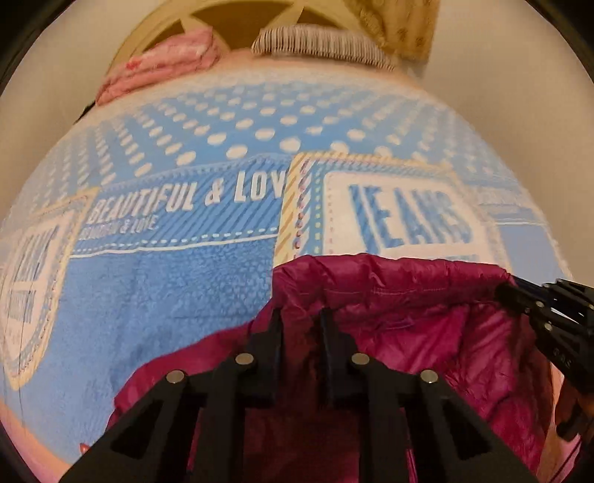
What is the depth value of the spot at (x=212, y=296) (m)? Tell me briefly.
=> Its depth is about 0.176 metres.
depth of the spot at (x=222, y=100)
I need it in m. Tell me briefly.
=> I'd estimate 0.388 metres.
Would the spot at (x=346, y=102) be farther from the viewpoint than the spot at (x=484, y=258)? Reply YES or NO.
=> YES
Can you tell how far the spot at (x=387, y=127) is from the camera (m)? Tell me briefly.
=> Its depth is about 0.359 metres.
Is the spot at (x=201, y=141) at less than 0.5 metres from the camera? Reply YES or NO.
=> YES
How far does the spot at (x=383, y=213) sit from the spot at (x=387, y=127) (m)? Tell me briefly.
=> Approximately 0.239 metres.
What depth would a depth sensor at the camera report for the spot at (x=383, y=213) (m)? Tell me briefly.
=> About 0.238 metres from the camera.
